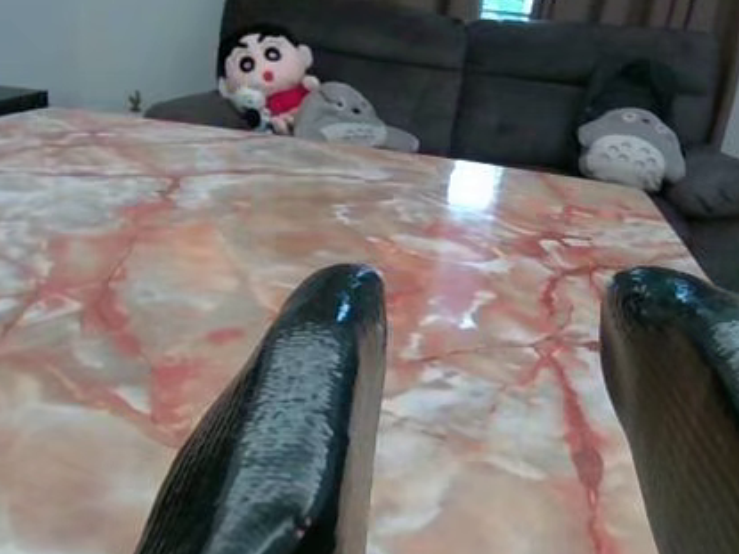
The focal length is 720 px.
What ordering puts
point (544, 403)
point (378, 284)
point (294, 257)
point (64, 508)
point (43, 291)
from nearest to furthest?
point (378, 284) < point (64, 508) < point (544, 403) < point (43, 291) < point (294, 257)

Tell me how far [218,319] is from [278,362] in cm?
39.1

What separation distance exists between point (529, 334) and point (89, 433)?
27.7 centimetres

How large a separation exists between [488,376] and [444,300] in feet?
0.364

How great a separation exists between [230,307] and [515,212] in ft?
1.251

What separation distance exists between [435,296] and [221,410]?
456mm

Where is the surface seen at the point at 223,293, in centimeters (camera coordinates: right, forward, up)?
(-9.8, 48.6, -1.0)

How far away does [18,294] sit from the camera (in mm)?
456

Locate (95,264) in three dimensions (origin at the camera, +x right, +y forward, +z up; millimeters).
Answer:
(-192, 511, 9)

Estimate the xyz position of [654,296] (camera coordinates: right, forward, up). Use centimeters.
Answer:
(3.3, 8.2, -0.2)

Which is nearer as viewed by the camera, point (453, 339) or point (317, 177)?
point (453, 339)

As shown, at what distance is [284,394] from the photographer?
64 mm

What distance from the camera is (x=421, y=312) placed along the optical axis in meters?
0.491

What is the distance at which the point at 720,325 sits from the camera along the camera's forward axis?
7.3 cm

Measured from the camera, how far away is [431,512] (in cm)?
30.2

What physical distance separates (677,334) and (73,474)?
28.8cm

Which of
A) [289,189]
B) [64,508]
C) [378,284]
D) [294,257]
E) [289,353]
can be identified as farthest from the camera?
[289,189]

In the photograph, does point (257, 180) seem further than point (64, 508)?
Yes

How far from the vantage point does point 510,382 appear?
1.352 ft

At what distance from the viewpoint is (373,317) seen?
0.273 feet

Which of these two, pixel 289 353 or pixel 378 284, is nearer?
pixel 289 353

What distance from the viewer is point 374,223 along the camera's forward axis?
26.22 inches

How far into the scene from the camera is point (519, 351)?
17.63 inches
